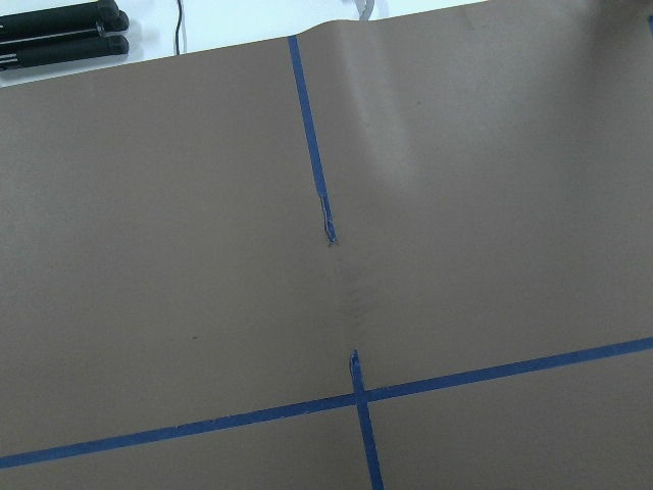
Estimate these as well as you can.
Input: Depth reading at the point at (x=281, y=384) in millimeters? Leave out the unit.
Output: 436
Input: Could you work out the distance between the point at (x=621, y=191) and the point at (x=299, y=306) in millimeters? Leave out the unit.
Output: 340
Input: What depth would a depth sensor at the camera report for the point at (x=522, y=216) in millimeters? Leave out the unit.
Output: 470
